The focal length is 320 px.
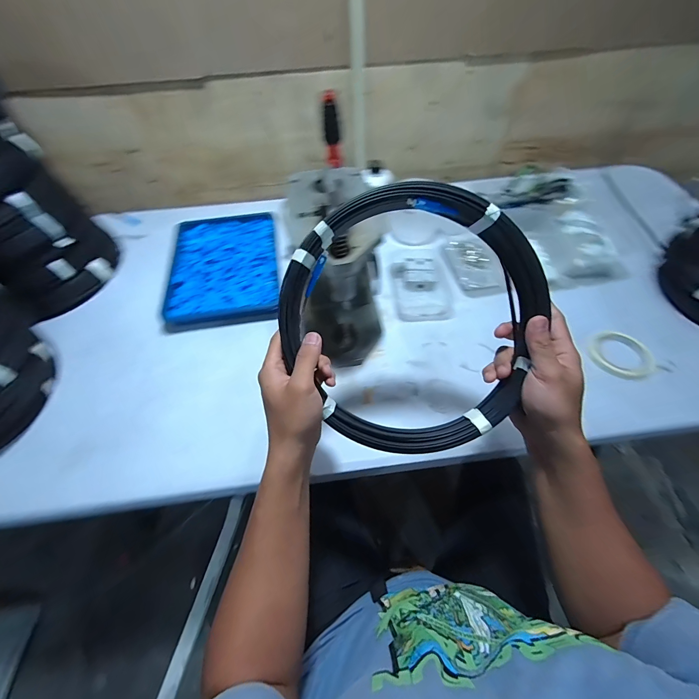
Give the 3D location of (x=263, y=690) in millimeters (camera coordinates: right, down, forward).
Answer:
(-73, 289, 269)

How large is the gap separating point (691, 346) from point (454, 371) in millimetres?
424

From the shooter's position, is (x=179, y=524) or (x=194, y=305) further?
(x=179, y=524)

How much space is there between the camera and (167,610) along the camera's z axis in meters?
0.967

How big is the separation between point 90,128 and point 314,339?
0.927 meters

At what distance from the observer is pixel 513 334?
1.212 feet

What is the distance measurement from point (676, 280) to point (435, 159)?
0.723 m

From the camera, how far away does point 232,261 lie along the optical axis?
0.715 metres

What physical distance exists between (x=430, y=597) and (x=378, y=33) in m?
2.059

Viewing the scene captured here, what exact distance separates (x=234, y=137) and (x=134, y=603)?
1.404 meters

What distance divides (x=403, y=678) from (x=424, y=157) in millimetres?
1185

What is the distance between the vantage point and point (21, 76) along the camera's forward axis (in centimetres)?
67.8

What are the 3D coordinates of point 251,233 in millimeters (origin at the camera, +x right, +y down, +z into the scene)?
(-233, -276, 755)

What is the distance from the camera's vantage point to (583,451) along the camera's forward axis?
0.315 meters

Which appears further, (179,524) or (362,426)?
(179,524)

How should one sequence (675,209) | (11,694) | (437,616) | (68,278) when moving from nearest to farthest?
(437,616)
(68,278)
(675,209)
(11,694)

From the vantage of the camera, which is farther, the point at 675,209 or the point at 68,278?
the point at 675,209

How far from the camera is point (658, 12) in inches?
24.03

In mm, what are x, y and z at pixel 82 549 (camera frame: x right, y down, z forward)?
(-861, 646, 1026)

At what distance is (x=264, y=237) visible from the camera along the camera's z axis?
0.744m

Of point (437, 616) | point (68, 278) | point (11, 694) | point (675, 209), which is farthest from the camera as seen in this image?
point (11, 694)

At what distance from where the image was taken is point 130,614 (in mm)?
959

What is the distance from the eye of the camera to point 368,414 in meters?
0.538
